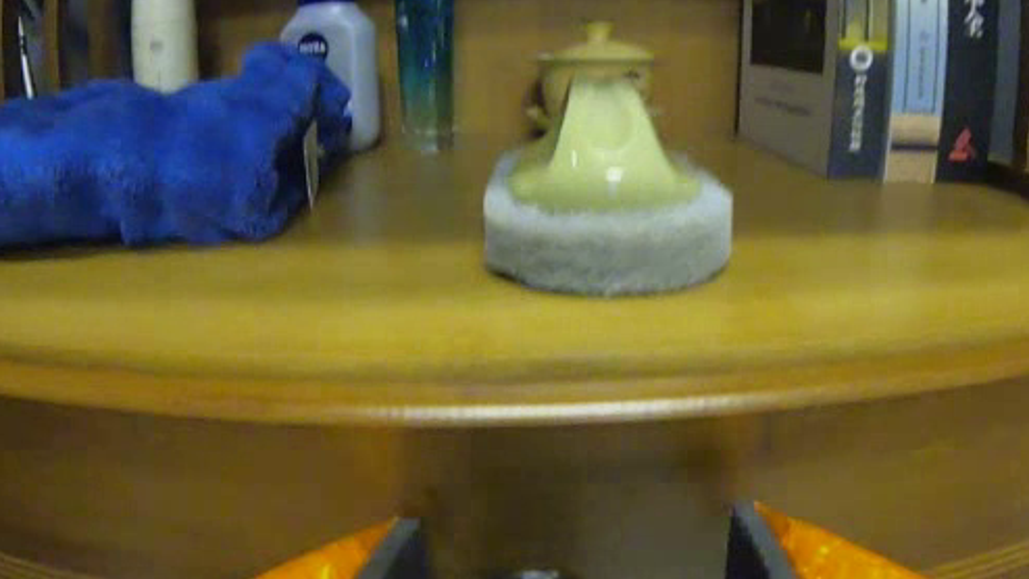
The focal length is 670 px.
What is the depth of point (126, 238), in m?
0.216
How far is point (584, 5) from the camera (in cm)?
47.4
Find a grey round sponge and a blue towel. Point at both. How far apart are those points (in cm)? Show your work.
Grey round sponge: pixel (642, 250), depth ≈ 17.3 cm
Blue towel: pixel (123, 163), depth ≈ 20.6 cm
Difference in the image plane ≈ 18.7 cm
Depth difference = 20.6 − 17.3 = 3.3 cm
Total distance = √(difference in the image plane² + depth difference²) = √(18.7² + 3.3²) = 19.0 cm
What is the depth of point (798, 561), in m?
0.115
